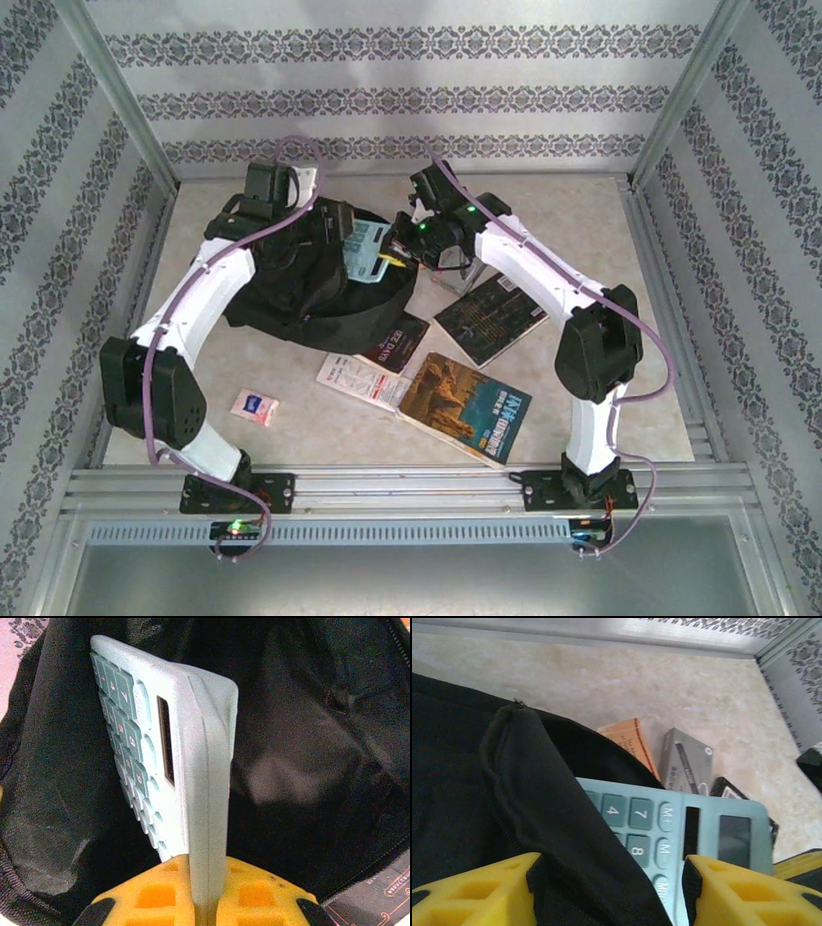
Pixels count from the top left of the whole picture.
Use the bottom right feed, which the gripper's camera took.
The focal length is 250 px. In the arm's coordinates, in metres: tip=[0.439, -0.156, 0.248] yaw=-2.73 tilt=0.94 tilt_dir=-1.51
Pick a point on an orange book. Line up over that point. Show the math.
Orange book: at (630, 743)
Spot straight below the gripper: (527, 876)
Error right in the picture ≈ 0.118 m
Error up in the picture ≈ 0.184 m
Picture right, in the arm's axes = (cos(yaw), sin(yaw)) = (cos(-2.73), sin(-2.73)) = (-0.916, -0.400)
Picture up, in the arm's axes = (-sin(yaw), cos(yaw)) = (0.400, -0.916)
Move = error right × picture right + error up × picture up = 0.118 × (-0.916, -0.400) + 0.184 × (0.400, -0.916) = (-0.034, -0.216) m
New position = tip + move = (0.439, -0.156) + (-0.034, -0.216) = (0.405, -0.372) m
Length of the move = √((-0.034)² + (-0.216)²) = 0.219 m
Lined up to begin with (within 0.02 m)? 0.219 ≥ 0.02, so no
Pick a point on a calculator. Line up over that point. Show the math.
Calculator: at (694, 829)
Spot straight below the gripper: (527, 876)
Error right in the picture ≈ 0.068 m
Error up in the picture ≈ 0.024 m
Picture right, in the arm's axes = (cos(yaw), sin(yaw)) = (cos(-2.73), sin(-2.73)) = (-0.916, -0.400)
Picture up, in the arm's axes = (-sin(yaw), cos(yaw)) = (0.400, -0.916)
Move = error right × picture right + error up × picture up = 0.068 × (-0.916, -0.400) + 0.024 × (0.400, -0.916) = (-0.053, -0.049) m
New position = tip + move = (0.439, -0.156) + (-0.053, -0.049) = (0.386, -0.205) m
Length of the move = √((-0.053)² + (-0.049)²) = 0.072 m
Lined up to begin with (within 0.02 m)? 0.072 ≥ 0.02, so no
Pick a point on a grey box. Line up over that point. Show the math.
Grey box: at (688, 762)
Spot straight below the gripper: (527, 876)
Error right in the picture ≈ 0.216 m
Error up in the picture ≈ 0.168 m
Picture right, in the arm's axes = (cos(yaw), sin(yaw)) = (cos(-2.73), sin(-2.73)) = (-0.916, -0.400)
Picture up, in the arm's axes = (-sin(yaw), cos(yaw)) = (0.400, -0.916)
Move = error right × picture right + error up × picture up = 0.216 × (-0.916, -0.400) + 0.168 × (0.400, -0.916) = (-0.131, -0.240) m
New position = tip + move = (0.439, -0.156) + (-0.131, -0.240) = (0.308, -0.396) m
Length of the move = √((-0.131)² + (-0.240)²) = 0.273 m
Lined up to begin with (within 0.02 m)? 0.273 ≥ 0.02, so no
